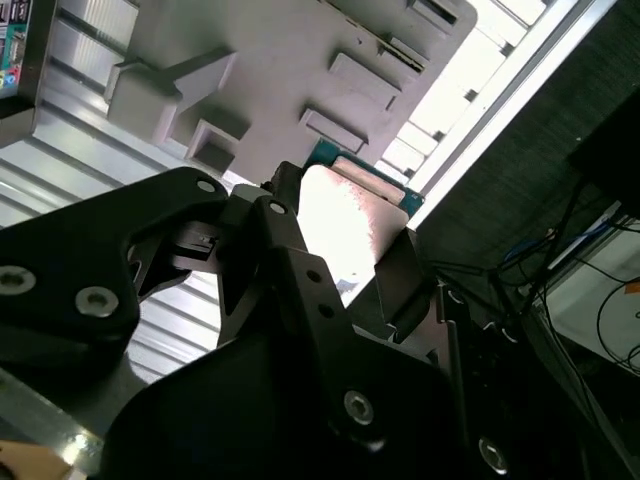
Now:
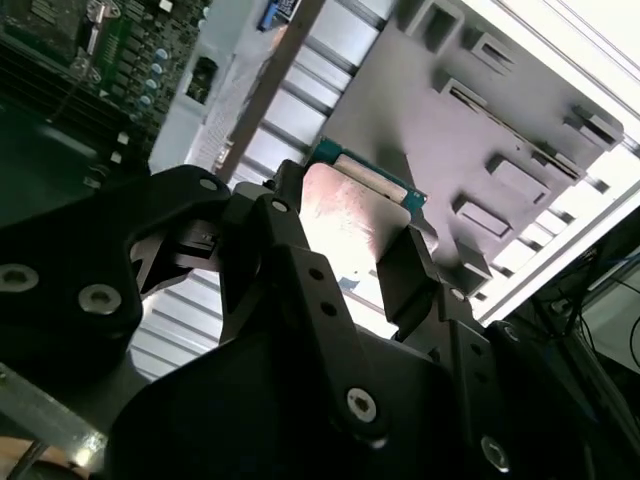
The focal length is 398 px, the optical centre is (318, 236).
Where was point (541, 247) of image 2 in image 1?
[414, 172]
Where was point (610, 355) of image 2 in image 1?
[577, 340]
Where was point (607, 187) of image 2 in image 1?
[476, 95]
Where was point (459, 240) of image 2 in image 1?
hidden
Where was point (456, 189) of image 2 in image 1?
[300, 97]
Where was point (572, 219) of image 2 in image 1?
[443, 136]
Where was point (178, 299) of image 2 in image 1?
hidden
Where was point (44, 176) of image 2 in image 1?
out of view
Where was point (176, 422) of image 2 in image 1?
on the gripper
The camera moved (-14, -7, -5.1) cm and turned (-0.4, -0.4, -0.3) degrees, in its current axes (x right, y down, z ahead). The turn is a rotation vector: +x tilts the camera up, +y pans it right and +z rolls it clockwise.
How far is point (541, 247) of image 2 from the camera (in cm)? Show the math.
Match in image 1: (414, 172)
Lens distortion: small
With the camera's turn undone = (414, 172) rotated by (0.4, 0.4, 0.3) degrees = (417, 170)
Disparity in x = 417 − 541 = -124 px
Pixels from centre = 417 − 318 = 99 px
Depth = (focal length × move right − pixels from centre × move ahead) / disparity = (398 × (-14) − 99 × (-5.1)) / (-124) = (-5572 − (-504.9)) / (-124) = -5067.1 / (-124) = 40.9 cm
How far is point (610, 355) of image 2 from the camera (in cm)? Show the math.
Match in image 1: (577, 340)
Lens distortion: small
With the camera's turn undone = (577, 340) rotated by (0.4, 0.4, 0.3) degrees = (580, 339)
Disparity in x = 580 − 610 = -30 px
Pixels from centre = 580 − 318 = 262 px
Depth = (focal length × move right − pixels from centre × move ahead) / disparity = (398 × (-14) − 262 × (-5.1)) / (-30) = (-5572 − (-1336.2)) / (-30) = -4235.8 / (-30) = 141.2 cm
